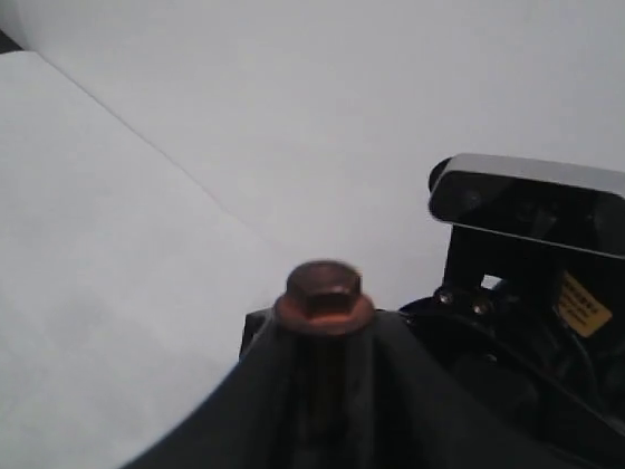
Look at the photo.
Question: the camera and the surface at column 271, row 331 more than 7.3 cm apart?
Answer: Yes.

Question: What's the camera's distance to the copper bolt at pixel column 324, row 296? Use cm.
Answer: ~10.5 cm.

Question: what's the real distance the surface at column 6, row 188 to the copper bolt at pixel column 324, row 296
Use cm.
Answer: ~46.0 cm.

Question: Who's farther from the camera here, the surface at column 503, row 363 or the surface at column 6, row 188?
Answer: The surface at column 6, row 188.

